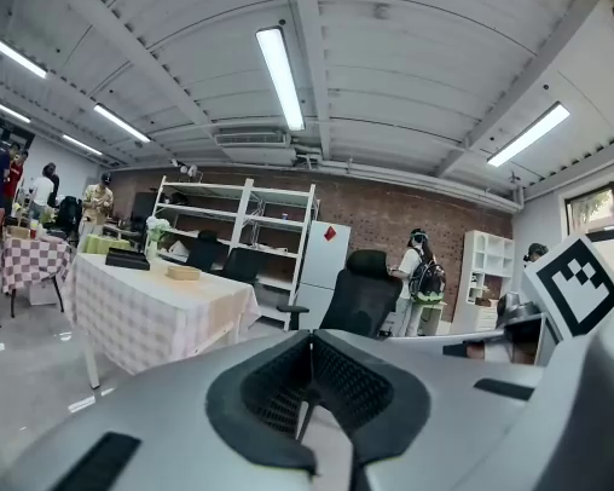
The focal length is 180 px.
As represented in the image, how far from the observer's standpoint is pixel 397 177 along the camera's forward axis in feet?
8.373

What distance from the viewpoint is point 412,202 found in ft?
9.115

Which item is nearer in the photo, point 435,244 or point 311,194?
point 311,194

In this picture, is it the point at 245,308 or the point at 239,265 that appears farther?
the point at 239,265

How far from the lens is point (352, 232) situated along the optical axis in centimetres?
287.3

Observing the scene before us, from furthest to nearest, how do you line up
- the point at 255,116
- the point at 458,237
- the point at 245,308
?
the point at 458,237 → the point at 255,116 → the point at 245,308

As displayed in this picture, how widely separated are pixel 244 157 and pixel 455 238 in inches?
154.48

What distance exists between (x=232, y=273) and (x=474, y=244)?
3.563 metres

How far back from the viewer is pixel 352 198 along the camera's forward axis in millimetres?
2927

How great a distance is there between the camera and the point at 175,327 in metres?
0.463

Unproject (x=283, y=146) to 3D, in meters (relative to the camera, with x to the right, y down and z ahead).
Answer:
(-0.361, -1.499, 2.566)

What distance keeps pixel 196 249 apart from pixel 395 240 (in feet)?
9.808

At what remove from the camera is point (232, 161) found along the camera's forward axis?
10.507 feet

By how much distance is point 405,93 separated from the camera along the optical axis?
56.87 inches

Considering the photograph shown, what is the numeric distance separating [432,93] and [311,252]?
228.8 centimetres

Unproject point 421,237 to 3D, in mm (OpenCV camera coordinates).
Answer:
(1401, -93, 2029)

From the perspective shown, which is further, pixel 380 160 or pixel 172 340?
pixel 380 160

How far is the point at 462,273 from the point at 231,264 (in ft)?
11.609

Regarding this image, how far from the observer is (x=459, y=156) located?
6.217ft

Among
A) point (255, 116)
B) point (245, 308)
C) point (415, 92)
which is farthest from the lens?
point (255, 116)

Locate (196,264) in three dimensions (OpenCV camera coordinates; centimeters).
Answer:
(-145.9, 25.2, 220.7)

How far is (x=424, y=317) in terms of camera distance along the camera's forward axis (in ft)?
7.317

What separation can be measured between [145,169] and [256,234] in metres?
3.937
